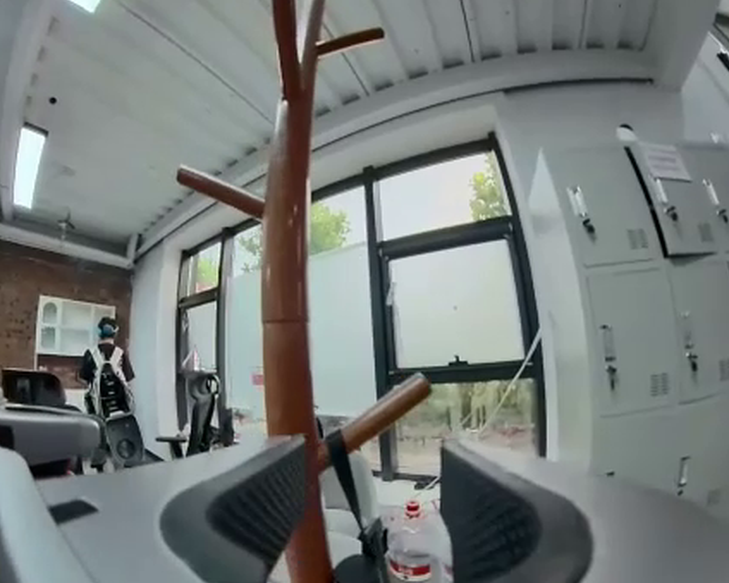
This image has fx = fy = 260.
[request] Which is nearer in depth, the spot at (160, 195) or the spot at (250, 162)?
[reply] spot at (250, 162)
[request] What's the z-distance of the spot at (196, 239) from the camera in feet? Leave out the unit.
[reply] 9.2
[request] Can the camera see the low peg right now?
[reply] yes
